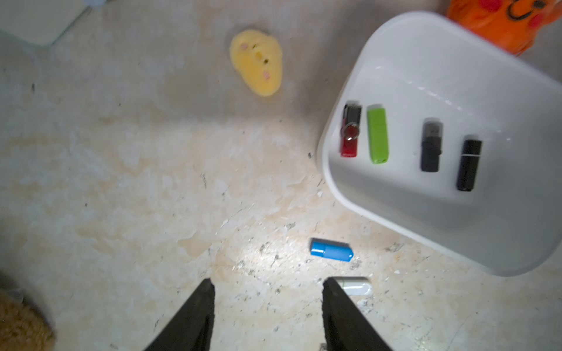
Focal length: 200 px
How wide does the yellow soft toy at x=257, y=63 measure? 2.0 in
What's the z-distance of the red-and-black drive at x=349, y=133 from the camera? 8.8 in
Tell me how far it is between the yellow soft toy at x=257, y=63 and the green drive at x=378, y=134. 6.0 in
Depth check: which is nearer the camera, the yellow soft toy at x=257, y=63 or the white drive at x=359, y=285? the yellow soft toy
